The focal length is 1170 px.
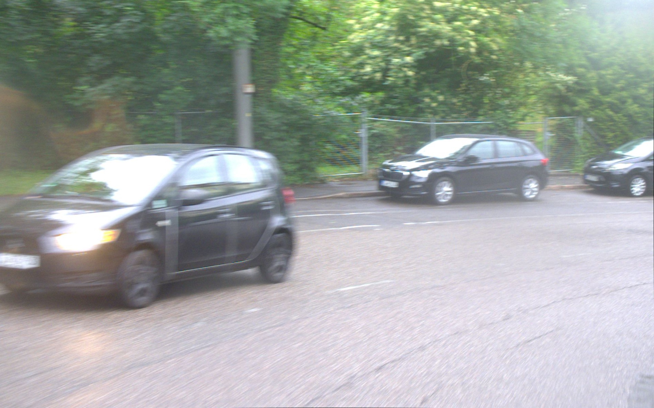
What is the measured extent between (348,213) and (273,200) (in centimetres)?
946

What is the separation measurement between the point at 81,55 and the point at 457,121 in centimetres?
969

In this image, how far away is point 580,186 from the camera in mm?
29808

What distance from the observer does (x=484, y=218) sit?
22.2 metres

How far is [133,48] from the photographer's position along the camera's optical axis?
89.6 feet

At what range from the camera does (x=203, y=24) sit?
26.5 metres

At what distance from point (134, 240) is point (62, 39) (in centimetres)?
1917

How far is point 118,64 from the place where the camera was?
27717 mm

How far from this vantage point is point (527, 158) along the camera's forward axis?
85.5 feet

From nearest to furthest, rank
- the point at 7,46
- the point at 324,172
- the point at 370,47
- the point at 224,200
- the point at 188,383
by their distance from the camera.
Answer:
the point at 188,383, the point at 224,200, the point at 324,172, the point at 7,46, the point at 370,47

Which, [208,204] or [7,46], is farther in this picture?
[7,46]

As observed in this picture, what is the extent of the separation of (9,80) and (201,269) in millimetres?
17842

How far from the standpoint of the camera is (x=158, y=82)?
27088 millimetres

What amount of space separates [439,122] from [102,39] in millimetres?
9372

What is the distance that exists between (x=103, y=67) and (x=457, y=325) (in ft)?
60.4

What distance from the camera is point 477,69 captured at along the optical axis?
3224 cm

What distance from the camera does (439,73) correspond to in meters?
32.2

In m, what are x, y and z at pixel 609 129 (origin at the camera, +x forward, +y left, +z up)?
(32.79, -8.00, 1.98)

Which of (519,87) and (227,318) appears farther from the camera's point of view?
(519,87)

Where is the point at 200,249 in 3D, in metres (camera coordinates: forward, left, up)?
(11.64, 1.24, -0.49)

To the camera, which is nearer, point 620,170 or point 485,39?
point 620,170

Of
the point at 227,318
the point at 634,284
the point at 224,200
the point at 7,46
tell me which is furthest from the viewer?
the point at 7,46

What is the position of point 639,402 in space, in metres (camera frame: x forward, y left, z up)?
(8.04, -2.16, -1.39)
